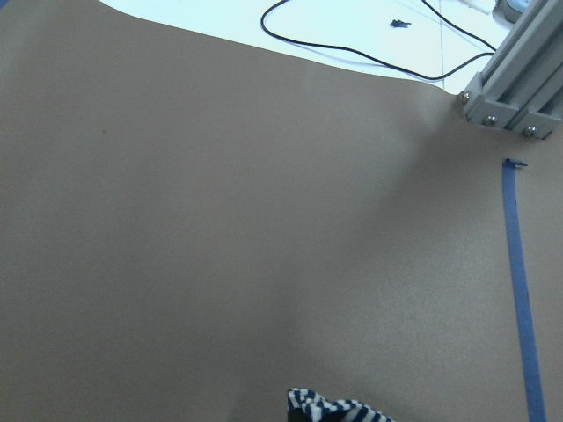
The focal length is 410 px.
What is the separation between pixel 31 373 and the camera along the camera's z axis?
18.9cm

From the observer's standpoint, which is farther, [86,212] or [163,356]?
[86,212]

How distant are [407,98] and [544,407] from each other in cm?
22.6

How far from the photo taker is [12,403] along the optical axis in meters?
0.182

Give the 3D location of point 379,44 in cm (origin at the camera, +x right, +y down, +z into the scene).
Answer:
(12.7, -21.9, 53.1)

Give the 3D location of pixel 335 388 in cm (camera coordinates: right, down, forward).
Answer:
(2.7, 8.8, 20.6)

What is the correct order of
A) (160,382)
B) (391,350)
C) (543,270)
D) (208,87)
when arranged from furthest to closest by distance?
(208,87) → (543,270) → (391,350) → (160,382)

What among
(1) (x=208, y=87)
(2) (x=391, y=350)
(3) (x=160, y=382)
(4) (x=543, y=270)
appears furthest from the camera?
(1) (x=208, y=87)

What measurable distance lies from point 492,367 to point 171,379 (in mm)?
170

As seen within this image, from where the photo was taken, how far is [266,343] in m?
0.212

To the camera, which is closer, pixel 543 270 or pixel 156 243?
pixel 156 243

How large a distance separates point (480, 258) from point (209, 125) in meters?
0.197

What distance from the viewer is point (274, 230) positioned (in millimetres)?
247

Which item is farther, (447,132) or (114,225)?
(447,132)

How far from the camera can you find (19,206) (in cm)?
23.0

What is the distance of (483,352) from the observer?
0.745 feet

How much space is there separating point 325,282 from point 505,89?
19.1 cm

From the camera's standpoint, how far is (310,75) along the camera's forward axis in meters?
0.322

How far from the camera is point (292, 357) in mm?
211

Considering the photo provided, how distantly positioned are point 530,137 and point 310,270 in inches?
8.52

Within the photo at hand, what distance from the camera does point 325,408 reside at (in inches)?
7.01

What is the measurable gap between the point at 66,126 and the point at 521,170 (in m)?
0.318

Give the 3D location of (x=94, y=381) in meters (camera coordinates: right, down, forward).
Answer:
(-0.088, 0.079, 0.192)
